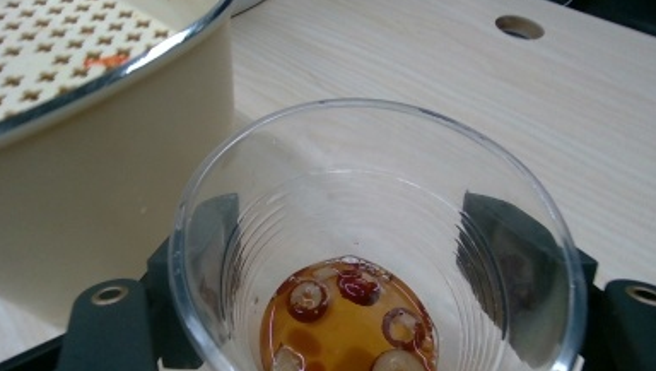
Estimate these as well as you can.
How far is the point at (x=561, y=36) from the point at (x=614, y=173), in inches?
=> Approximately 7.5 in.
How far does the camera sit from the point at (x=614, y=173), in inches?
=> Approximately 10.5 in.
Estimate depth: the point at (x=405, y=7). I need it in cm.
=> Approximately 40.6 cm.
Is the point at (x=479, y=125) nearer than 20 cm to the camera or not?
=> No.
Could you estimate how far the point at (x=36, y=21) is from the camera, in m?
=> Approximately 0.159 m.
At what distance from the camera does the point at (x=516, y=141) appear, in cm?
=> Approximately 28.2 cm.
